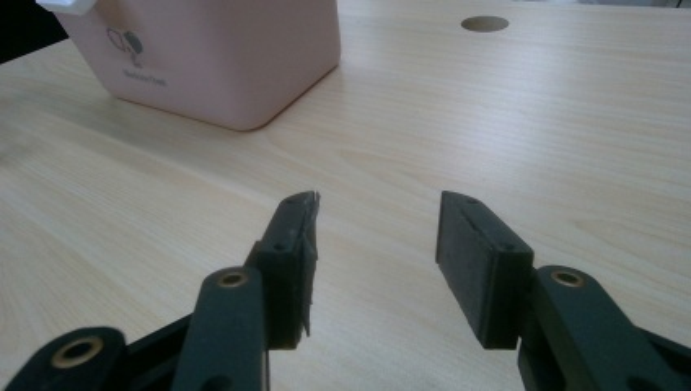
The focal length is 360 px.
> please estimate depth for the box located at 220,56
roughly 23.8 cm
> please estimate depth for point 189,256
roughly 19.9 cm
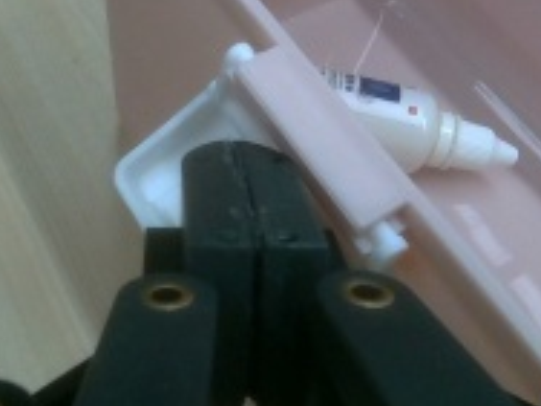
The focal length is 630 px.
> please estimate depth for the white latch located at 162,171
roughly 9.6 cm
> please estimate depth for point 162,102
roughly 18.0 cm
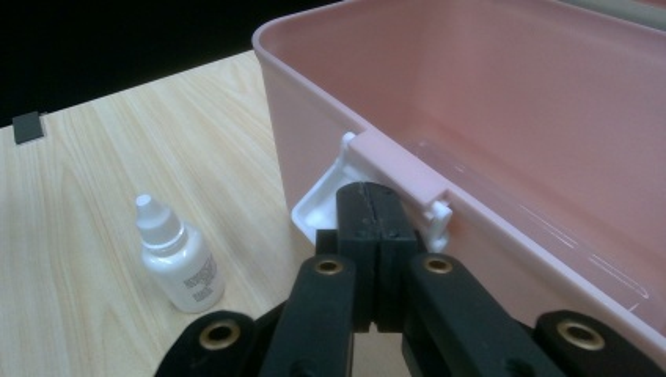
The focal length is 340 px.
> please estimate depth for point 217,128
roughly 31.4 cm
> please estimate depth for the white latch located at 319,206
roughly 9.9 cm
